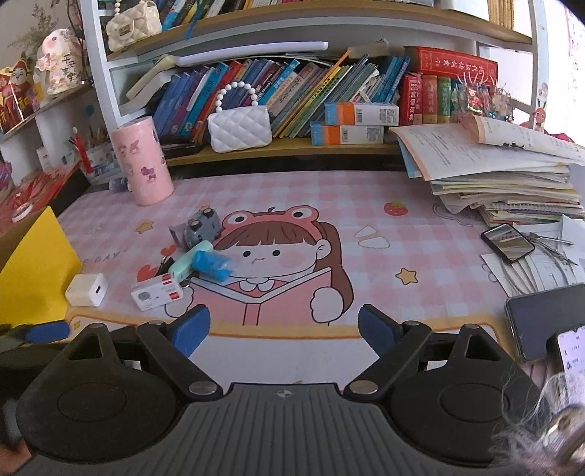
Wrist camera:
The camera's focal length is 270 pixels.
- Which object has the greater depth, the white quilted purse at <239, 129> or pixel <150, 335>?
- The farther one is the white quilted purse at <239, 129>.
- pixel <413, 260> vs pixel <169, 202>, which is further away
- It's pixel <169, 202>.
- For pixel <211, 221> and pixel <282, 331>, whose distance to the camera is larger?
- Pixel <211, 221> is more distant.
